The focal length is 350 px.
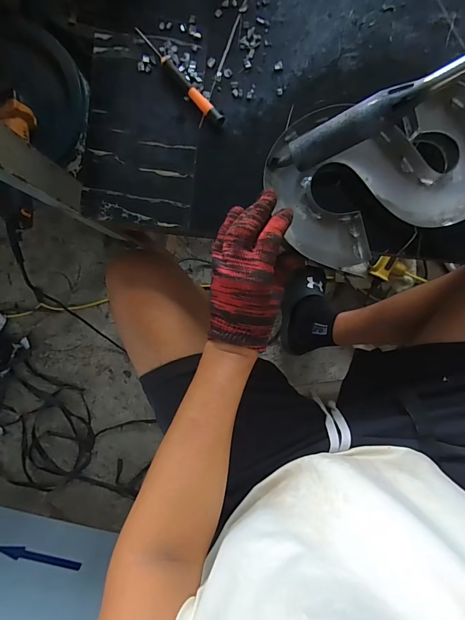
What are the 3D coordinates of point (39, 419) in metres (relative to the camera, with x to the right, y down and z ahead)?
(-0.545, 0.310, 0.990)

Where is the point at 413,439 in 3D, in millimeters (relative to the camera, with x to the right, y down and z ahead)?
(229, 164, 445)

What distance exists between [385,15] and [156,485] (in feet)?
1.853

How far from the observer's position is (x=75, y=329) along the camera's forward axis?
0.996 meters

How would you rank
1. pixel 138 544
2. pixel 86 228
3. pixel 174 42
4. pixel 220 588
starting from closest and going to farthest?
pixel 220 588, pixel 138 544, pixel 174 42, pixel 86 228

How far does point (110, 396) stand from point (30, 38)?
0.811 metres

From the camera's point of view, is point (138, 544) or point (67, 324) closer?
point (138, 544)

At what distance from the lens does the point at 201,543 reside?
13.25 inches

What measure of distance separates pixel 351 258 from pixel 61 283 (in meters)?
0.842

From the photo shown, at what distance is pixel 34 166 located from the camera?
0.477 meters

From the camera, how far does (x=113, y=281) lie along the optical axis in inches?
18.30

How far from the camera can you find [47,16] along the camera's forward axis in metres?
0.673

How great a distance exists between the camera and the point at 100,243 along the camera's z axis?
98.7 cm

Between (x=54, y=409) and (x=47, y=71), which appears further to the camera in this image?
(x=54, y=409)

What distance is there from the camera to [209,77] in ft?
1.306

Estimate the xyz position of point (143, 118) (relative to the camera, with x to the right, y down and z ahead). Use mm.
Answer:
(-101, -218, 402)

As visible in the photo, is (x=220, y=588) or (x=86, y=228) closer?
(x=220, y=588)

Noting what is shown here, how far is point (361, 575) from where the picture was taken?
266 millimetres

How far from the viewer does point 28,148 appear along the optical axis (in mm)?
458

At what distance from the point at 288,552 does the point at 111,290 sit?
35.4 centimetres

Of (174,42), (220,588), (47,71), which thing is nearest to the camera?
(220,588)

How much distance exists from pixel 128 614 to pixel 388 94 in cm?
47.5

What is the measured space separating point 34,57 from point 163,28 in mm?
368
